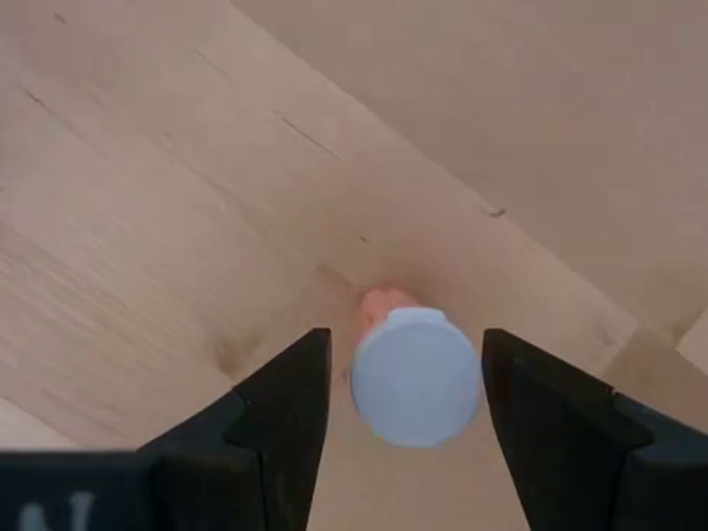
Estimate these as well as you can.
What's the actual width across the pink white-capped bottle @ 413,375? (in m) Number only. 0.026
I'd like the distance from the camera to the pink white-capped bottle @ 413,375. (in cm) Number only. 9.6
